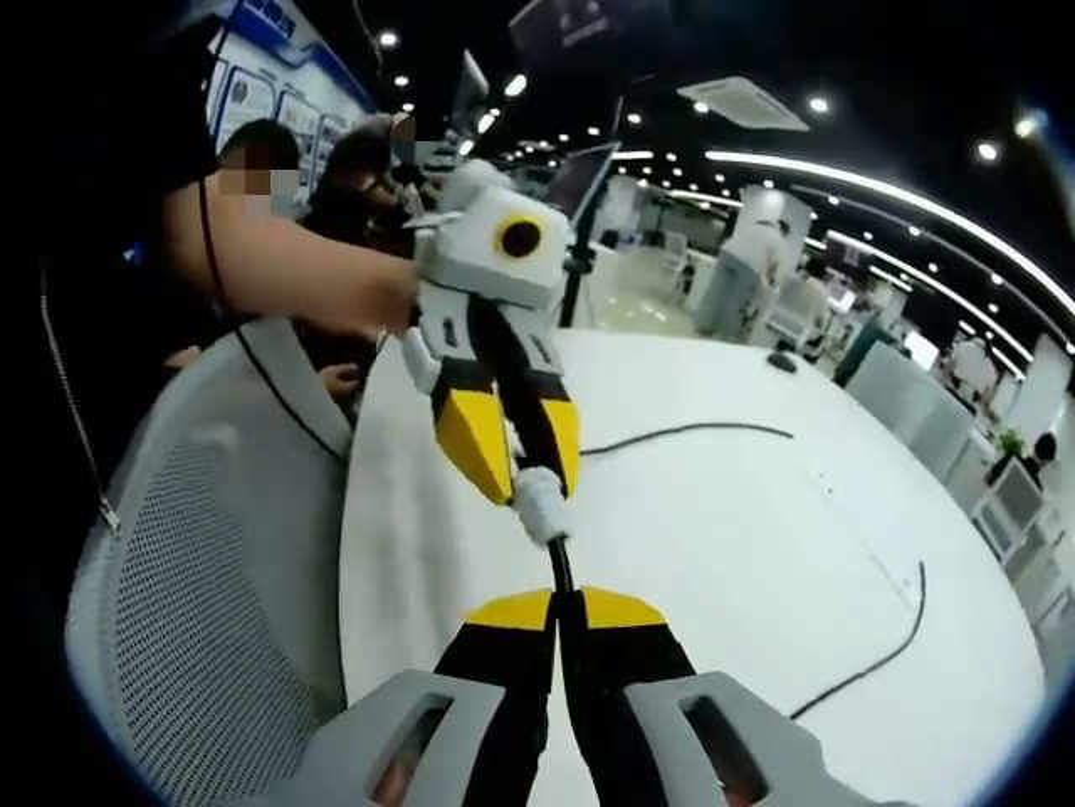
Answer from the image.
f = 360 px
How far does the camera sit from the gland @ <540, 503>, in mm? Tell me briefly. Relative to the camera, the gland @ <540, 503> sits at a depth of 129 mm.
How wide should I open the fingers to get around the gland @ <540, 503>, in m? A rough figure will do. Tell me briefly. The breadth of the gland @ <540, 503> is about 0.02 m.
